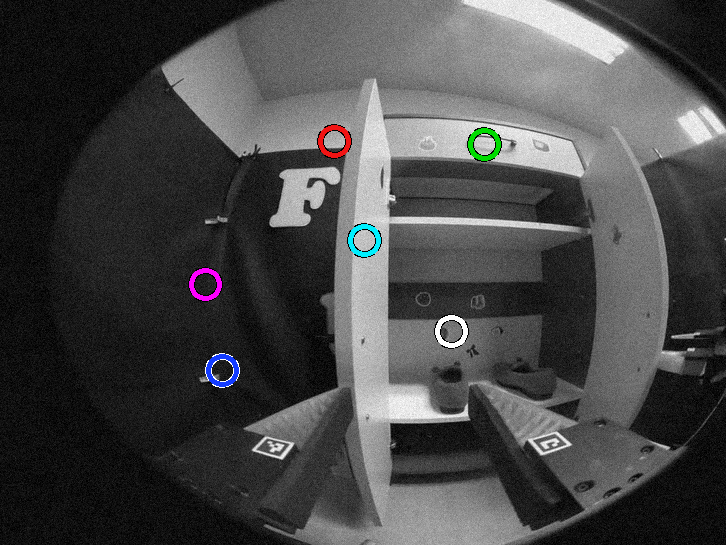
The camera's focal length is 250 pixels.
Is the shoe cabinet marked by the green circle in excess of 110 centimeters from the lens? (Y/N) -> N
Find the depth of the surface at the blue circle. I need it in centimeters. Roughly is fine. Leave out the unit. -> 89
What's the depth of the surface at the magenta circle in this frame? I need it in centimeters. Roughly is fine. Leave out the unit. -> 92
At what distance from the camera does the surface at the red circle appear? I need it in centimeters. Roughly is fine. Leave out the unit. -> 109
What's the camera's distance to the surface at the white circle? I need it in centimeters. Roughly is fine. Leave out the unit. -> 66
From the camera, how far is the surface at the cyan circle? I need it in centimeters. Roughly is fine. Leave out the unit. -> 24
